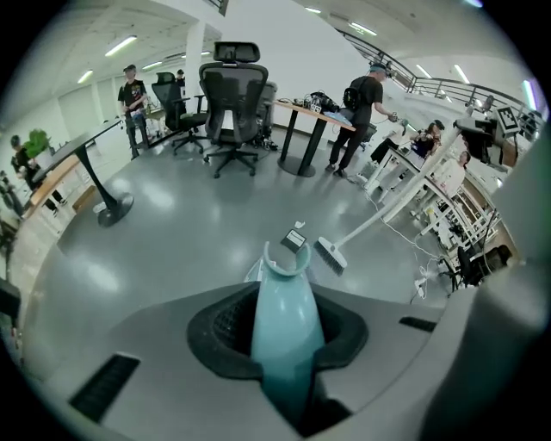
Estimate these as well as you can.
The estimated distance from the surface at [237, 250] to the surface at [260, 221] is 32 cm.
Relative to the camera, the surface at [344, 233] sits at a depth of 120 cm.
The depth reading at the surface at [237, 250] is 89 cm.
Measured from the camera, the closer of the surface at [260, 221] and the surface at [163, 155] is the surface at [260, 221].
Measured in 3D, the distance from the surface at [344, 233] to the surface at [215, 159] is 181 cm.
